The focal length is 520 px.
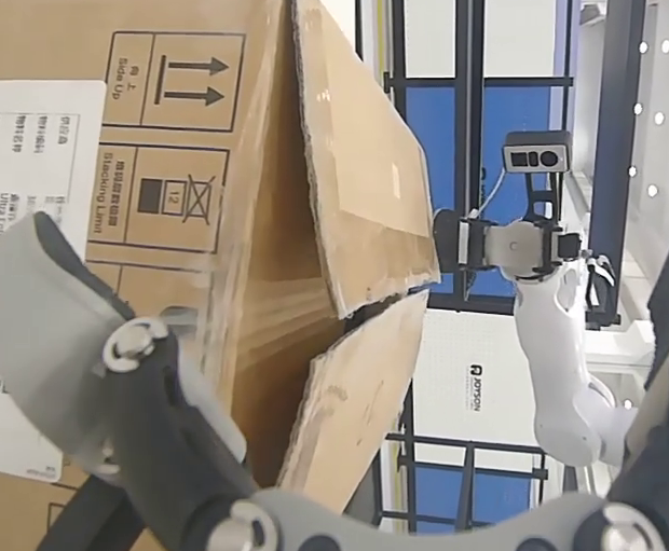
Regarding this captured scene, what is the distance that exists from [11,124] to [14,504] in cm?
12.7

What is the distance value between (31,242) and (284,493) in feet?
0.205

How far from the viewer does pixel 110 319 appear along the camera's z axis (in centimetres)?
9.2

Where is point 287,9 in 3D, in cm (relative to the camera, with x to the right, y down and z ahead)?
(-1.6, -8.4, 15.8)

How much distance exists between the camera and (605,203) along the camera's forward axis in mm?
1081

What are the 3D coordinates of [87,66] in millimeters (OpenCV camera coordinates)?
(-80, -68, 173)

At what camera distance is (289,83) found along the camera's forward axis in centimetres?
16.6

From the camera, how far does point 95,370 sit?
0.294 feet

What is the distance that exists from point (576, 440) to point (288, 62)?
0.627 m

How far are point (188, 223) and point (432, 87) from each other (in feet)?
10.073

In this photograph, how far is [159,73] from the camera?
16.5cm

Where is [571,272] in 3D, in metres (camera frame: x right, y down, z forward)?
(0.259, 0.000, 0.542)

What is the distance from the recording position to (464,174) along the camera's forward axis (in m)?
1.118

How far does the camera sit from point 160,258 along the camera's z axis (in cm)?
17.4

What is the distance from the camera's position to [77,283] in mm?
95

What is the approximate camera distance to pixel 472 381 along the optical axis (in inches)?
148.78
